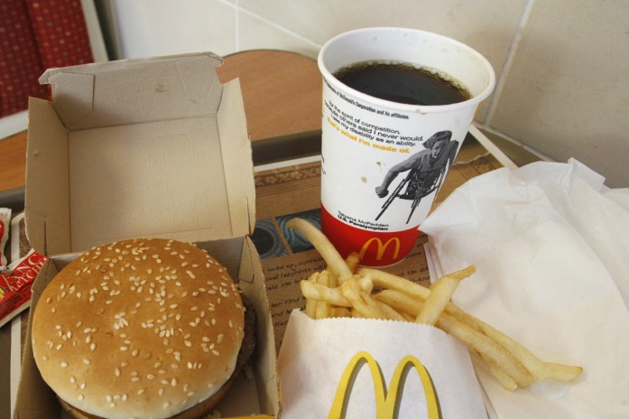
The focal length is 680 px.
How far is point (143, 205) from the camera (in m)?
0.370
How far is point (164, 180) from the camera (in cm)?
37.7
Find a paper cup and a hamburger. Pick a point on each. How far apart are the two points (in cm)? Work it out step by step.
Paper cup: at (390, 140), depth ~ 30.1 cm
Hamburger: at (141, 334), depth ~ 29.0 cm
Difference in the image plane ~ 13.8 cm
Depth difference = 30.1 - 29.0 = 1.1 cm
Total distance = sqrt(difference in the image plane**2 + depth difference**2) = sqrt(13.8**2 + 1.1**2) = 13.8 cm
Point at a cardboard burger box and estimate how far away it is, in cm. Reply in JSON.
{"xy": [143, 191], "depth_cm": 37.4}
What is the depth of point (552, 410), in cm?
29.6
